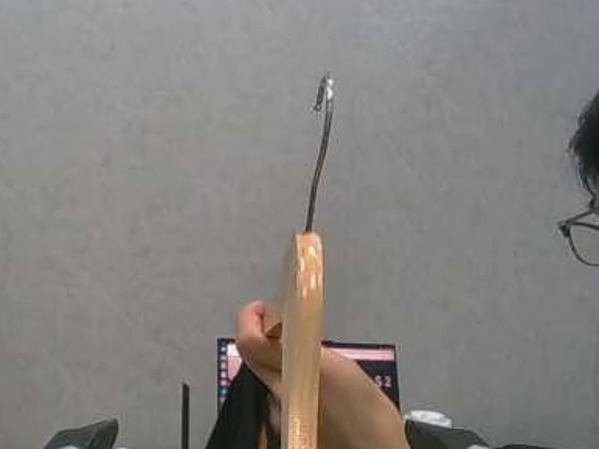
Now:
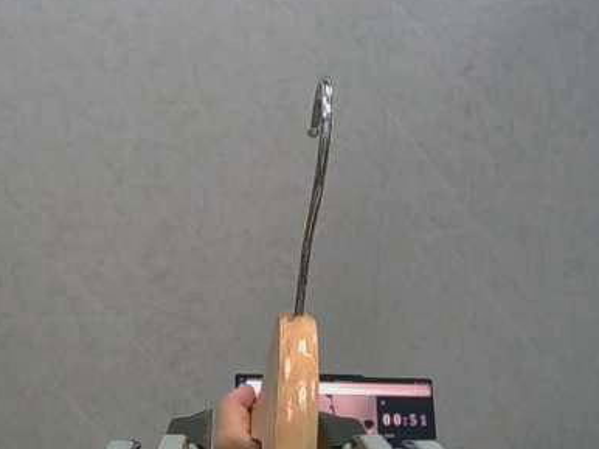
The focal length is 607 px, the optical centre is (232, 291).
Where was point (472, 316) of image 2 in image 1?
[431, 290]
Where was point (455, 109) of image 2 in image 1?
[416, 100]
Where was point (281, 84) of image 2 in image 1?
[258, 74]
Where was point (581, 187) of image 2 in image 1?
[529, 174]
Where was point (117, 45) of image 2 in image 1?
[104, 34]
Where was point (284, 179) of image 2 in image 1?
[260, 162]
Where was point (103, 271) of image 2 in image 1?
[91, 245]
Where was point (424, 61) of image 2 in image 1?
[389, 55]
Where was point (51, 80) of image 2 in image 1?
[42, 64]
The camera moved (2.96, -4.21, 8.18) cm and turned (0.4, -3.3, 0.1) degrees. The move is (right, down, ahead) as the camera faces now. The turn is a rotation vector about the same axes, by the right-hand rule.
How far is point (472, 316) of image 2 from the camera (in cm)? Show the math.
In image 1: (431, 290)
Lens distortion: small
Without the rotation = (431, 290) rotated by (-0.4, 3.3, -0.1) degrees = (471, 294)
Disparity in y = 294 - 316 = -22 px
Pixels from centre = 294 - 291 = 3 px
Depth = (focal length × move down - pixels from centre × move ahead) / disparity = (607 × (-4.21) - 3 × 8.18) / (-22) = (-2555.47 - 24.54) / (-22) = -2580.01 / (-22) = 117.3 cm
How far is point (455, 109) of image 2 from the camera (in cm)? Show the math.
In image 1: (416, 100)
Lens distortion: small
Without the rotation = (416, 100) rotated by (-0.4, 3.3, -0.1) degrees = (454, 101)
Disparity in y = 101 - 109 = -8 px, too small to triangulate
Depth ≈ 114.5 cm
